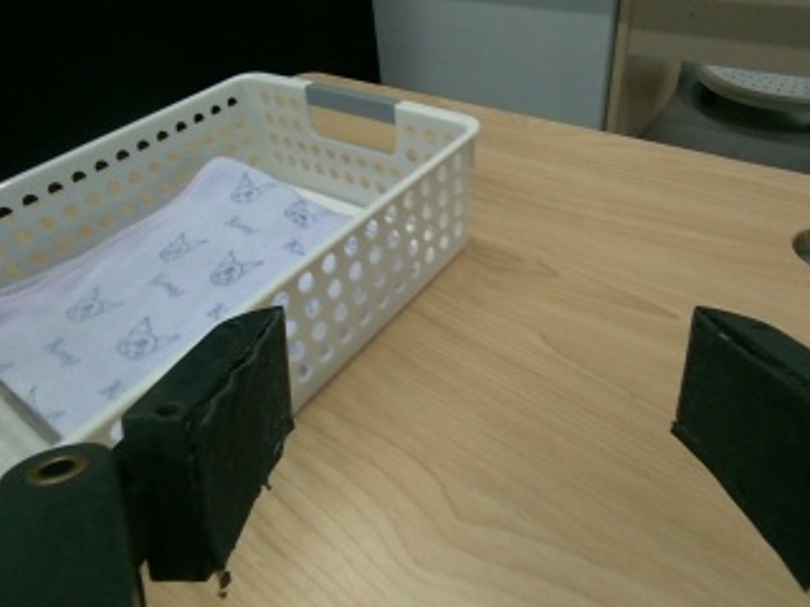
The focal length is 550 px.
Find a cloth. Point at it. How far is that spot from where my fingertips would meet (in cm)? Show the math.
Where the fingertips would meet: at (480, 335), depth: about 11.2 cm
Cloth: at (92, 324), depth: about 29.1 cm
Ahead = object depth - fingertip depth = 29.1 - 11.2 = 17.9 cm
Right of the fingertips: about -19.2 cm
Down from the fingertips: about 0.5 cm
Straight-line distance = sqrt(ahead^2 + right^2 + down^2) = sqrt(17.9^2 + (-19.2)^2 + 0.5^2) = 26.3 cm
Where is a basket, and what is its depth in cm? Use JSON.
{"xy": [49, 213], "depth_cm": 32.5}
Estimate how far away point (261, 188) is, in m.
0.36
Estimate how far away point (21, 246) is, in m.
0.32
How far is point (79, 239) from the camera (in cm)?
34.3
